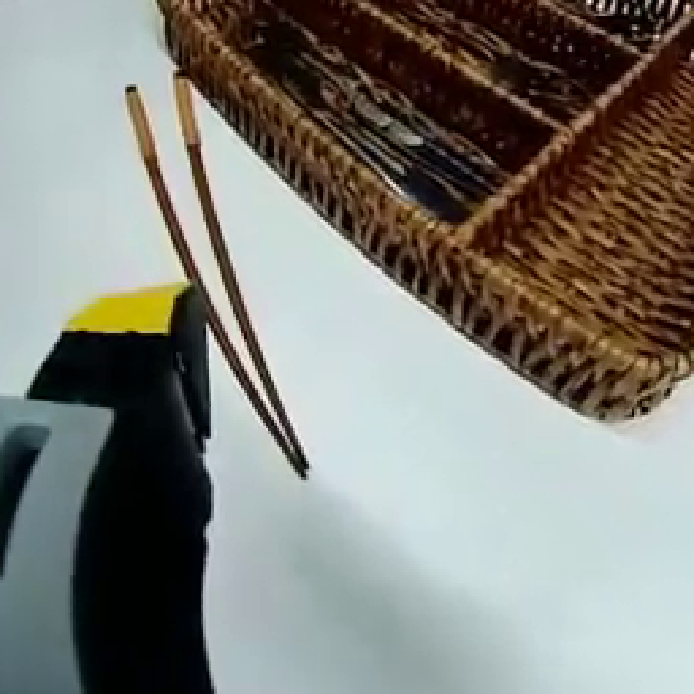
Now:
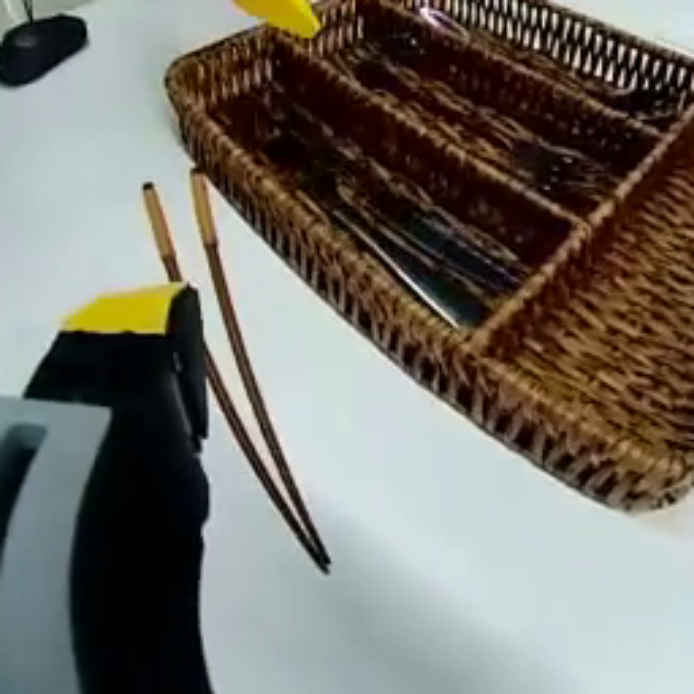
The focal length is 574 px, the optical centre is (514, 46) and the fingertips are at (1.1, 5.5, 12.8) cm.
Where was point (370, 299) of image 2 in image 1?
[354, 197]
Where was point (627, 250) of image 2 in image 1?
[603, 164]
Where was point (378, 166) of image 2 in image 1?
[361, 72]
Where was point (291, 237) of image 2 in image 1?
[275, 137]
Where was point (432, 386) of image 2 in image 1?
[412, 287]
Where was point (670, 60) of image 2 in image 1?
out of view
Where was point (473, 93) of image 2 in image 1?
[456, 7]
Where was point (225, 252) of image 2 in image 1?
[207, 154]
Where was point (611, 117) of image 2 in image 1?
[591, 34]
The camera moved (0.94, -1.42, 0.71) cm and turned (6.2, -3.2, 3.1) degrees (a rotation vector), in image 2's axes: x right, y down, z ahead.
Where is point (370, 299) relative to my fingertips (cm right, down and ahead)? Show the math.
Same point in image 1: (354, 197)
Lens distortion: too large to triangulate
Depth by eye: about 21.0 cm
Right of the camera: about -5.8 cm
Down from the camera: about 10.2 cm
Offset = (right, down, depth) - fingertips = (-5.8, 10.2, 21.0) - (1.1, 5.5, 12.8) = (-6.9, 4.7, 8.2) cm
Between the fingers? no
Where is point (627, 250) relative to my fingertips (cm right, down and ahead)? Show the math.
Same point in image 1: (603, 164)
Lens distortion: too large to triangulate
Depth by eye: about 27.7 cm
Right of the camera: about 5.8 cm
Down from the camera: about 10.5 cm
Offset = (right, down, depth) - fingertips = (5.8, 10.5, 27.7) - (1.1, 5.5, 12.8) = (4.7, 5.0, 14.9) cm
Between the fingers? no
